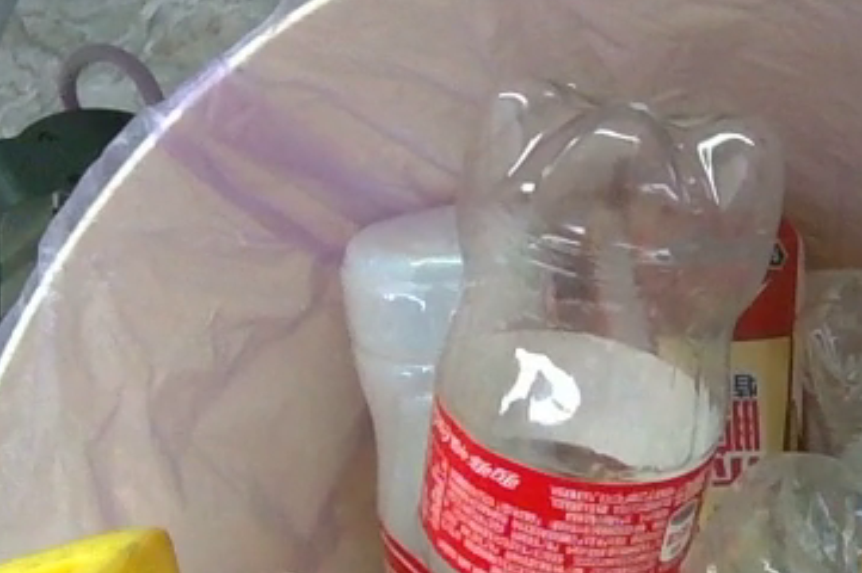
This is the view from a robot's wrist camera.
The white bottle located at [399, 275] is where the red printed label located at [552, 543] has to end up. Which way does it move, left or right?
left
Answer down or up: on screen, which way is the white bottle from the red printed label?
up
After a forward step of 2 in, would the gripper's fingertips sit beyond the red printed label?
no
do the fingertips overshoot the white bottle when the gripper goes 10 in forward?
yes
